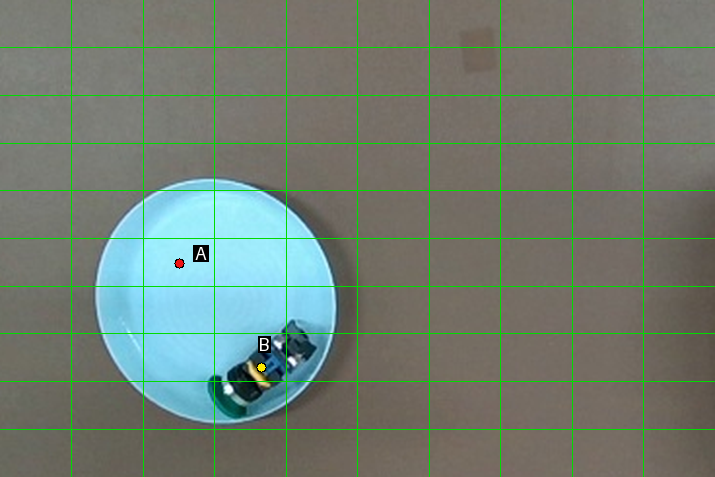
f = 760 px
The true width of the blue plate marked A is 18.7 cm.
